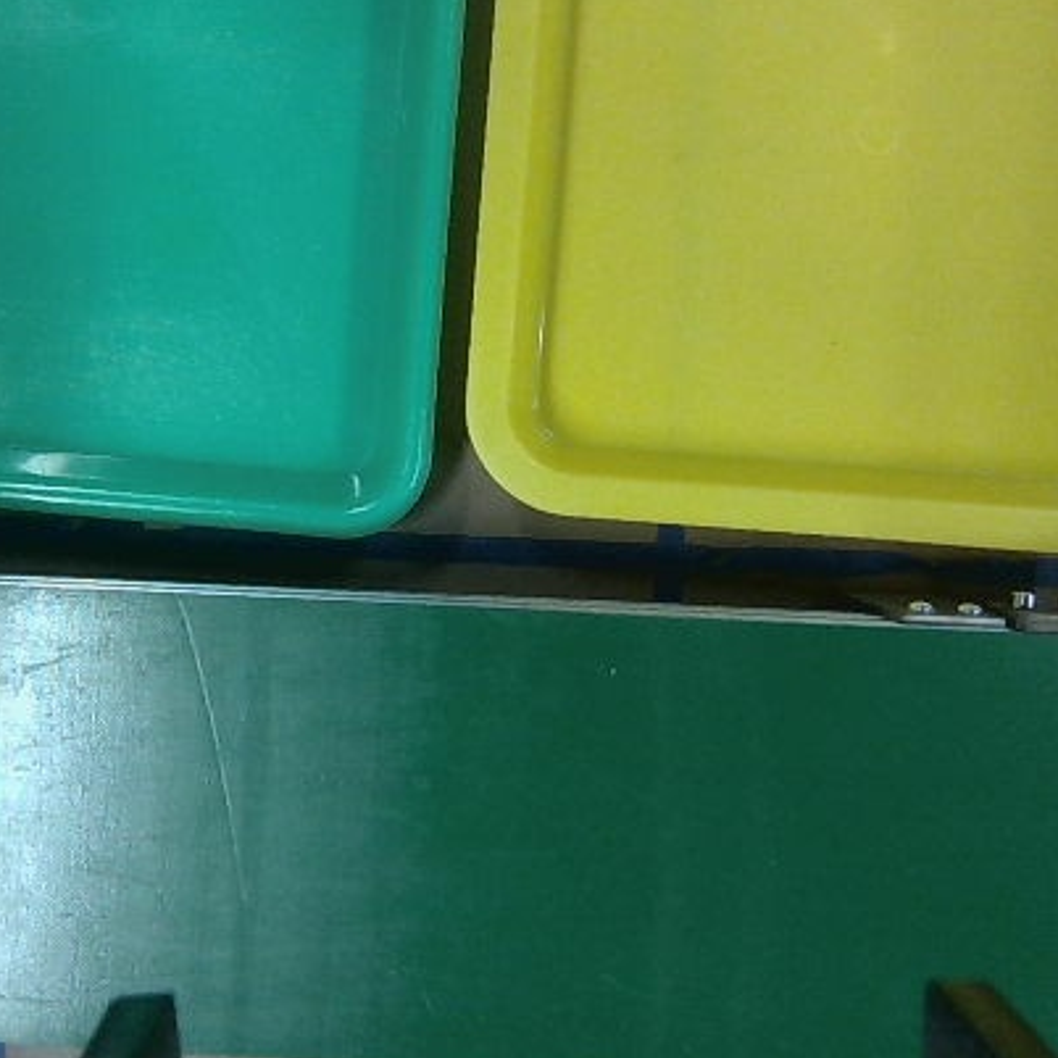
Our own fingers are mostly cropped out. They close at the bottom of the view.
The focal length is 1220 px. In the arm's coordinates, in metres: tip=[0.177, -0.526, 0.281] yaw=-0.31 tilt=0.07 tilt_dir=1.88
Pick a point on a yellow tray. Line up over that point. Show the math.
Yellow tray: at (877, 243)
Where the gripper would land: (524, 723)
Gap right in the image ~ 0.125 m
Gap up in the image ~ 0.154 m
Image right, in the arm's axes = (cos(yaw), sin(yaw)) = (cos(-0.31), sin(-0.31)) = (0.952, -0.305)
Image up, in the arm's axes = (-sin(yaw), cos(yaw)) = (0.305, 0.952)
Move = gap right * image right + gap up * image up = 0.125 * (0.952, -0.305) + 0.154 * (0.305, 0.952) = (0.166, 0.108) m
Target = tip + move = (0.177, -0.526) + (0.166, 0.108) = (0.343, -0.418) m
Length of the move = sqrt(0.166**2 + 0.108**2) = 0.198 m
Lined up to begin with (within 0.02 m)? 0.198 >= 0.02, so no
